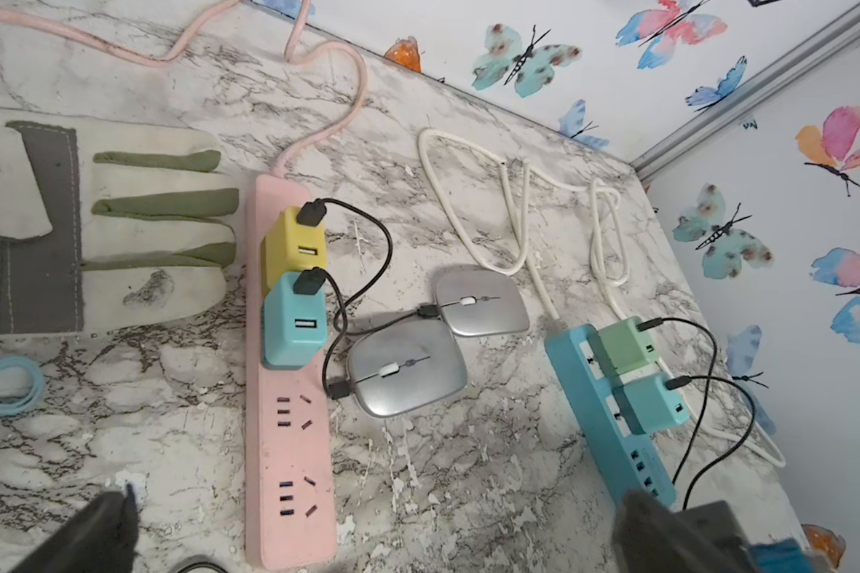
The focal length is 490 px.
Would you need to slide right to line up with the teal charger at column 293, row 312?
no
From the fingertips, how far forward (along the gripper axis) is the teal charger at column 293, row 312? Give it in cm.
15.5 centimetres
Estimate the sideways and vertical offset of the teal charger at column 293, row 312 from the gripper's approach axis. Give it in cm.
3.8 centimetres to the left, 6.8 centimetres down
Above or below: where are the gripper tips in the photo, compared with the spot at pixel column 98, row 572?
above
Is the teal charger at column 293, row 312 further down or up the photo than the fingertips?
up
